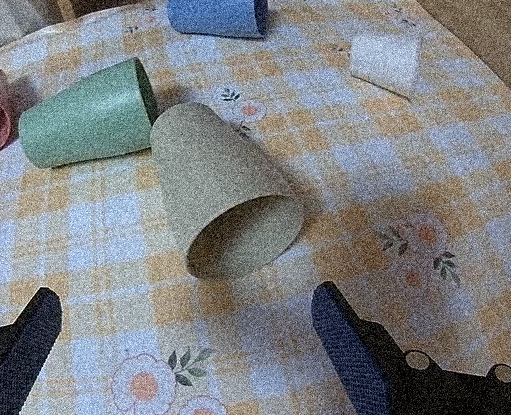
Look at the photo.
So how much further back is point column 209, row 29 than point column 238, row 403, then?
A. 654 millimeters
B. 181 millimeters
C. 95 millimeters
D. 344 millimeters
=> B
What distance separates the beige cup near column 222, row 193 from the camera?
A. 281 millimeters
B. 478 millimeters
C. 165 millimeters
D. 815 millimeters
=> C
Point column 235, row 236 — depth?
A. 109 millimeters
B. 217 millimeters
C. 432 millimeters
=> B
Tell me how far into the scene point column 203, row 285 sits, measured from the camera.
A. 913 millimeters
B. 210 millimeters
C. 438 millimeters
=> B
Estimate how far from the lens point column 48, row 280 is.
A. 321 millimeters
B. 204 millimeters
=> B
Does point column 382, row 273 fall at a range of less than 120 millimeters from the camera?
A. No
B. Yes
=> A
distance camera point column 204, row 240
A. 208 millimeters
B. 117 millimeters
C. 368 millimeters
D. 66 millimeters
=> A
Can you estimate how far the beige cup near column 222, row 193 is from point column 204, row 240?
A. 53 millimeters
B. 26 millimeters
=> A
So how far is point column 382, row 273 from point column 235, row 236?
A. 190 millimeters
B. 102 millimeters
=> B
